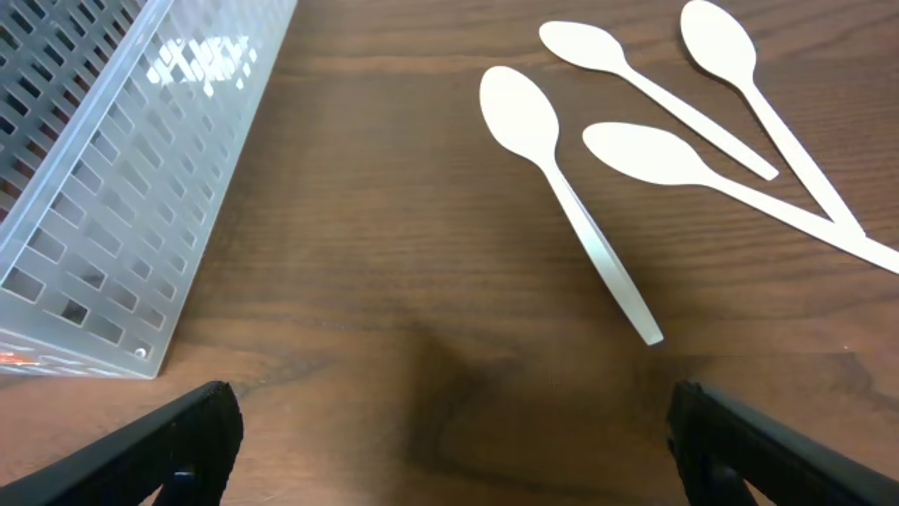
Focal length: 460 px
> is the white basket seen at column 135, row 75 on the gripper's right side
no
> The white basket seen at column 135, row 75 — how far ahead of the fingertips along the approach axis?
approx. 11.6 cm
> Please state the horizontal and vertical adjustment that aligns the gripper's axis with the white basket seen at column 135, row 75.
left 12.2 cm, then up 6.0 cm
